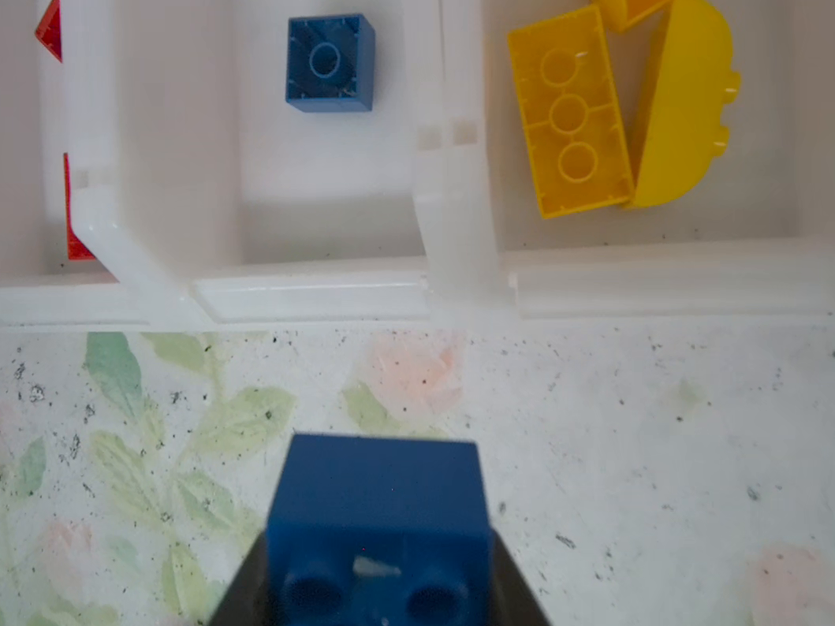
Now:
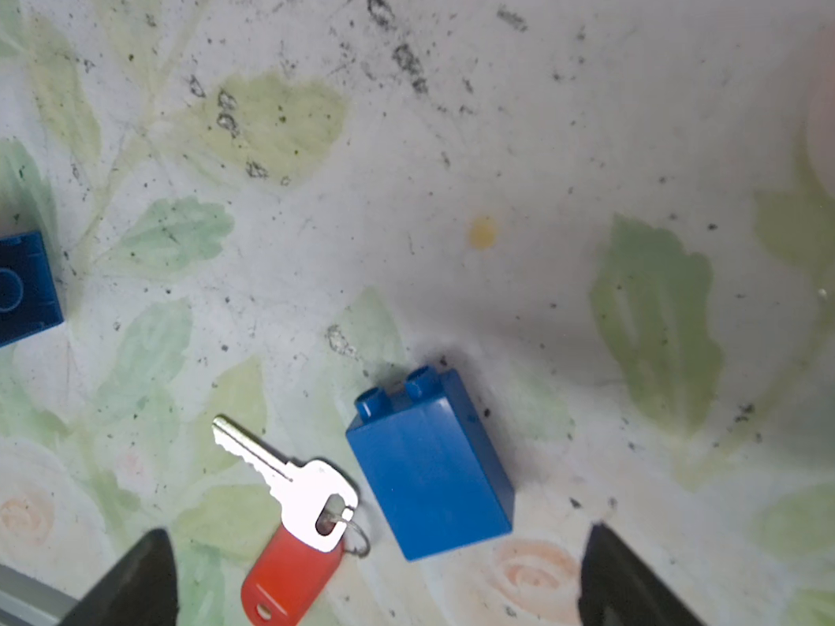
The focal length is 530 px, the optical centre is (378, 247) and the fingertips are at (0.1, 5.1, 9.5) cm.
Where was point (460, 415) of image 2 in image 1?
out of view
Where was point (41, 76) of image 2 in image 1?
[245, 543]
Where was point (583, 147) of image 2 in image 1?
[621, 619]
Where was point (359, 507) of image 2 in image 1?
out of view
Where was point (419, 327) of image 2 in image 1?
out of view
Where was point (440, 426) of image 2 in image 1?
out of view
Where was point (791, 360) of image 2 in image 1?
out of view
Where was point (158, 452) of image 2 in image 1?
out of view
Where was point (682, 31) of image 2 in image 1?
[668, 558]
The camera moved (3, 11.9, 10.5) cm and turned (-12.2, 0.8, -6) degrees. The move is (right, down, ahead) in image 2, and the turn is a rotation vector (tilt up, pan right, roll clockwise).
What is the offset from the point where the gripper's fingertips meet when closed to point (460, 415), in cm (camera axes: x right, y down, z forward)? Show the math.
Match in image 1: out of view, so can't triangulate
Depth ≈ 13.5 cm
Right of the camera ≈ 2.1 cm
Down from the camera ≈ 4.0 cm
Offset = (right, down, depth) - fingertips = (2.1, 4.0, 13.5) - (0.1, 5.1, 9.5) = (2.0, -1.1, 4.0) cm
Between the fingers? no
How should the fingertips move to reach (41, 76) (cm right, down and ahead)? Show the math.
Match in image 1: (245, 543)
Lens distortion: small, but non-square pixels can throw off triangulation
Depth ≈ 16.9 cm
Right of the camera ≈ -10.8 cm
Down from the camera ≈ -5.1 cm
Offset = (right, down, depth) - fingertips = (-10.8, -5.1, 16.9) - (0.1, 5.1, 9.5) = (-10.9, -10.2, 7.4) cm
Between the fingers? no
